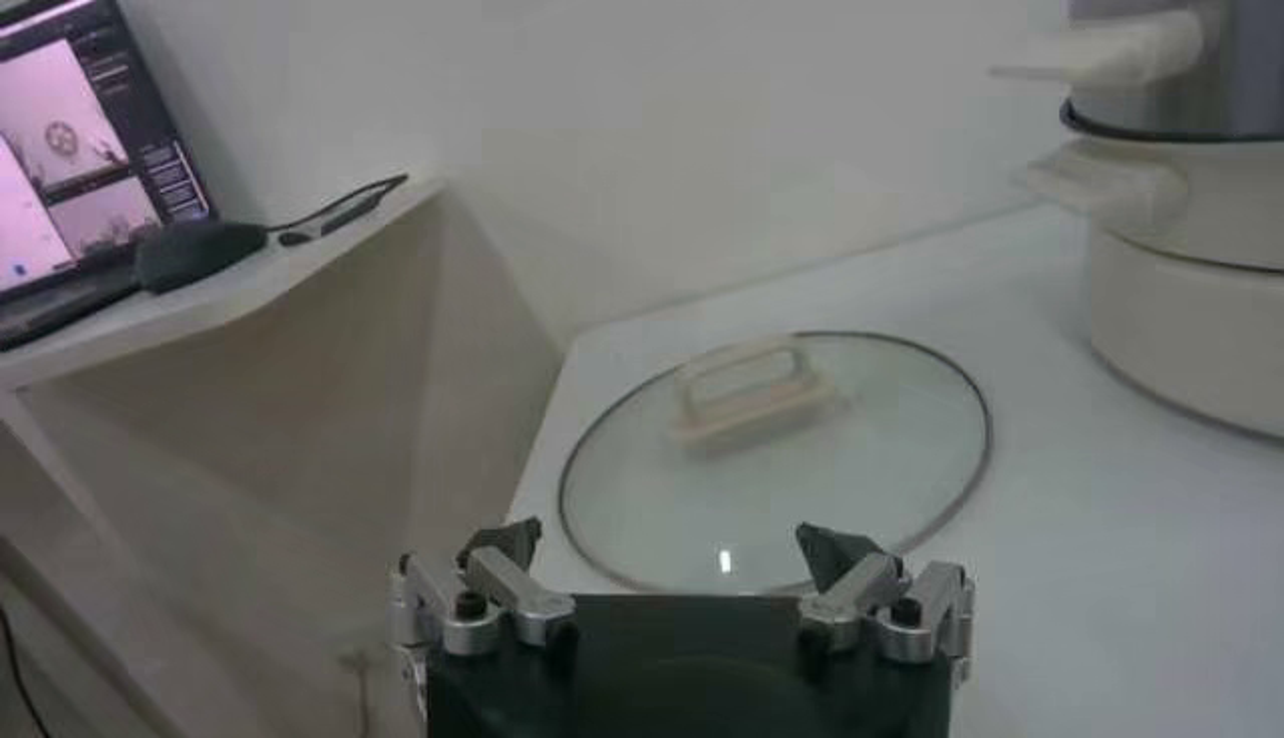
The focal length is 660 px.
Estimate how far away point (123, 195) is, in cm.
65.3
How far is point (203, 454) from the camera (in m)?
0.848
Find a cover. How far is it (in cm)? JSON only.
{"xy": [771, 452], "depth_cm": 42.6}
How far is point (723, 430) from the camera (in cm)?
42.3
